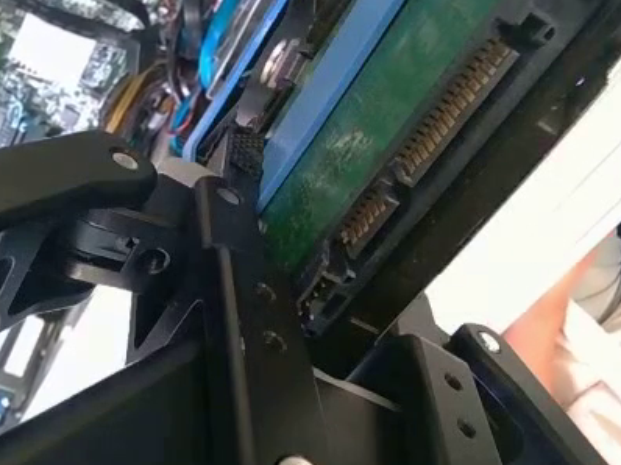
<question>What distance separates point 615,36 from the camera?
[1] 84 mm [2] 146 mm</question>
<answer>[1]</answer>
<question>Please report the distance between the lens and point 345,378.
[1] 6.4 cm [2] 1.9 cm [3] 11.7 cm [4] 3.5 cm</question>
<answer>[3]</answer>
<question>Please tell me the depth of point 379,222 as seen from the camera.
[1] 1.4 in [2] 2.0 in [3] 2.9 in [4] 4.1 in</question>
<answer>[4]</answer>
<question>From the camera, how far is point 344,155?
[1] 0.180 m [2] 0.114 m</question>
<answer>[2]</answer>
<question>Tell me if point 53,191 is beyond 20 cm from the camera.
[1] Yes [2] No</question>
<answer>[2]</answer>
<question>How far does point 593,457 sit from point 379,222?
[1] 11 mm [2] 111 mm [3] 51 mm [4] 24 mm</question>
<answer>[3]</answer>
